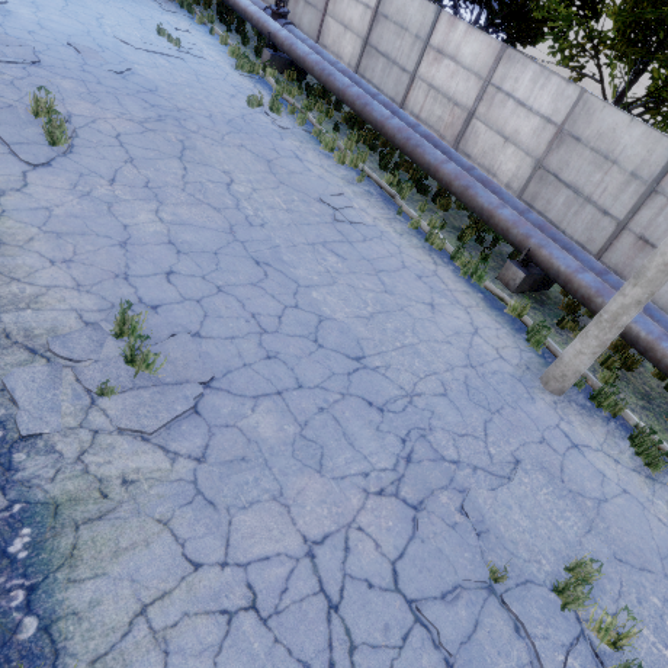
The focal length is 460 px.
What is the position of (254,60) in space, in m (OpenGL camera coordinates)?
(-2.68, 9.50, -17.58)

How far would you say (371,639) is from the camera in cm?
370

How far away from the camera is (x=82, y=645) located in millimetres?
3133

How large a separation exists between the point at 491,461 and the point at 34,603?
4947 mm

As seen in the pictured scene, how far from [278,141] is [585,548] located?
11.0 meters

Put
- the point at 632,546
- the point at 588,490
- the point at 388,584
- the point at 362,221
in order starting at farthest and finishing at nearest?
the point at 362,221 > the point at 588,490 > the point at 632,546 > the point at 388,584

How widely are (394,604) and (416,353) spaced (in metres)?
3.92

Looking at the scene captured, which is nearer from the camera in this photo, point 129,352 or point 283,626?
point 283,626

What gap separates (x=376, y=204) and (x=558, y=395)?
6.23 metres

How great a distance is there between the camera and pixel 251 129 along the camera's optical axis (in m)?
12.1

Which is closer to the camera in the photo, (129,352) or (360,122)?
(129,352)

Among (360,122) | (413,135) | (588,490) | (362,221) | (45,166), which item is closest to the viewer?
(588,490)

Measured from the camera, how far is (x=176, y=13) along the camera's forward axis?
18.4 meters

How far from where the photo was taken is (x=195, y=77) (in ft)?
44.6

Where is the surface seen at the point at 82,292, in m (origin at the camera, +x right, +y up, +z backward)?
(-2.94, 0.45, -5.79)

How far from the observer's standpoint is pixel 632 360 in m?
9.52

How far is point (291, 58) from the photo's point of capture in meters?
16.3

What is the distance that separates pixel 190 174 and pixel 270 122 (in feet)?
16.0

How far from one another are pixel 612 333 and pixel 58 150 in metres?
9.18

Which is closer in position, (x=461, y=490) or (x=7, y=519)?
(x=7, y=519)

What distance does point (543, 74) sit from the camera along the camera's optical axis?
40.7ft

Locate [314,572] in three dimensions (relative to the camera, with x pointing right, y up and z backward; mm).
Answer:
(-169, -2152, -4006)

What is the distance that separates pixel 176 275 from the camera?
666 centimetres
